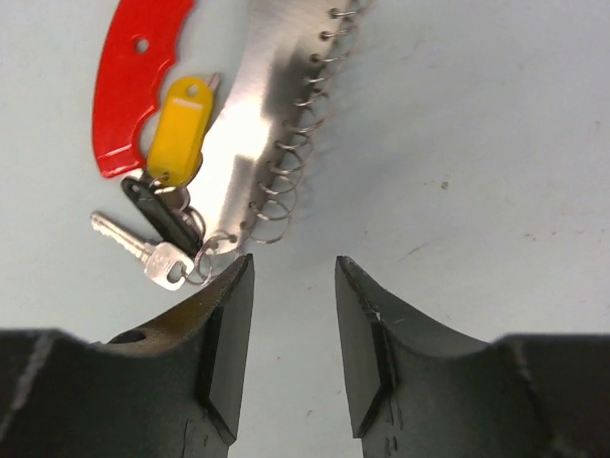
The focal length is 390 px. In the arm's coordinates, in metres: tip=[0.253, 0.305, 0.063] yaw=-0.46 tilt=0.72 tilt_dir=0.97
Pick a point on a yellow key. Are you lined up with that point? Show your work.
Yellow key: at (175, 151)
Spot straight below the gripper: (283, 236)
Error right in the picture ≈ -0.048 m
Error up in the picture ≈ 0.042 m
Picture right, in the arm's axes = (cos(yaw), sin(yaw)) = (cos(-0.46), sin(-0.46)) = (0.896, -0.444)
Picture up, in the arm's axes = (-sin(yaw), cos(yaw)) = (0.444, 0.896)
Move = error right * picture right + error up * picture up = -0.048 * (0.896, -0.444) + 0.042 * (0.444, 0.896) = (-0.024, 0.059) m
Target = tip + move = (0.253, 0.305) + (-0.024, 0.059) = (0.229, 0.364) m
Length of the move = sqrt((-0.024)^2 + 0.059^2) = 0.064 m
Lined up (within 0.02 m)? 0.064 >= 0.02, so no
